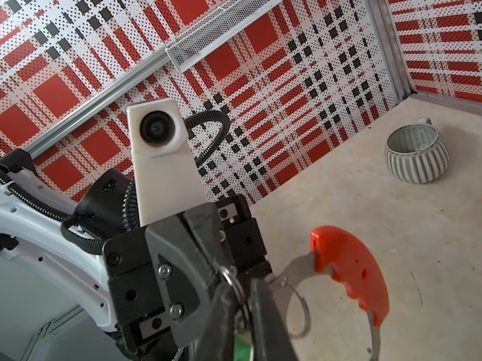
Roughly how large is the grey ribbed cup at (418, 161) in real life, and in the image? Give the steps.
Physical span ≈ 11.0 cm
Edge pixels: (407, 125), (426, 183)
Span in the image = √((426 - 407)² + (183 - 125)²) = 61 px
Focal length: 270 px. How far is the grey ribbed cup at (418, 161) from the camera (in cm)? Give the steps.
Depth = focal length × physical span / span in the image = 270 × 11.0 / 61 = 48.7 cm
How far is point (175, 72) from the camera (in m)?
0.658
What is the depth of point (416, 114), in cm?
66.1
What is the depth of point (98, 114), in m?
0.654
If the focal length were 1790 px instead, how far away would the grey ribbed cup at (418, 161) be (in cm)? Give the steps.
Depth = focal length × physical span / span in the image = 1790 × 11.0 / 61 = 322.8 cm
